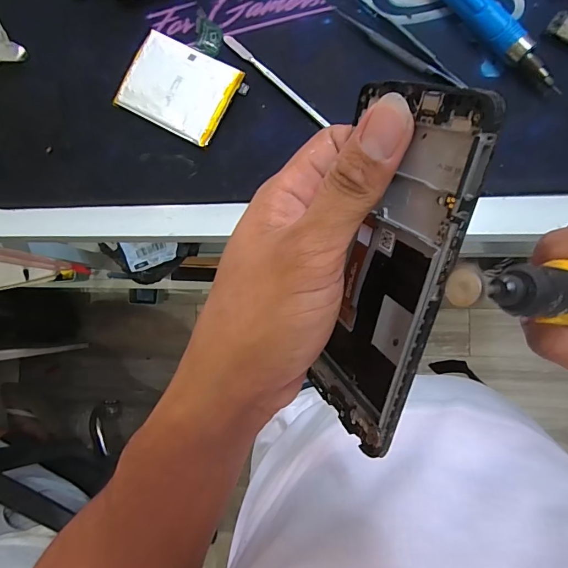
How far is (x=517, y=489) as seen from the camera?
205 millimetres

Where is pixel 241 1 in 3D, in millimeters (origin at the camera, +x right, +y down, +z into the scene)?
(-31, -211, 293)

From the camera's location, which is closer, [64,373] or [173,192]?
[173,192]

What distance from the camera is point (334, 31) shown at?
282 millimetres

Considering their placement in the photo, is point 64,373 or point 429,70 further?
point 64,373

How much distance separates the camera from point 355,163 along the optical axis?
147mm

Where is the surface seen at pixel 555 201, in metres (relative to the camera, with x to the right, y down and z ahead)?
(0.182, -0.055, 0.262)

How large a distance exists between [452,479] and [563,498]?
5.5 centimetres

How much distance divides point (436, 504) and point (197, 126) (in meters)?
0.276

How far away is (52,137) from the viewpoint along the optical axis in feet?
0.983

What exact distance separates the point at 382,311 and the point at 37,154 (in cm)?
28.6

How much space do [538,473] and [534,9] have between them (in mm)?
299

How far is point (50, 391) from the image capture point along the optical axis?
1330mm

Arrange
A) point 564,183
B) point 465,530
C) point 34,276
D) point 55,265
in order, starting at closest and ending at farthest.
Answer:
point 465,530 < point 564,183 < point 55,265 < point 34,276

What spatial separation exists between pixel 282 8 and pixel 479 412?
1.075ft

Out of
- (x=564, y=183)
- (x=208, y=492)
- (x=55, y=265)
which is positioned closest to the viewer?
(x=208, y=492)

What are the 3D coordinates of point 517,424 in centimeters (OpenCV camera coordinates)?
(16.3, 9.8, 27.3)

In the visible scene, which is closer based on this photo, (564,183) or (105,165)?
(564,183)

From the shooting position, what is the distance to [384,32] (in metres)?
0.274

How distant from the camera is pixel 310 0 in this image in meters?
0.287

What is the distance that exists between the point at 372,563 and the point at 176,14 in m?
0.364

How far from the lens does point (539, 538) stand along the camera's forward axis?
17.4cm

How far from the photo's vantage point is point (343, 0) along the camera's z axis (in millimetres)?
283
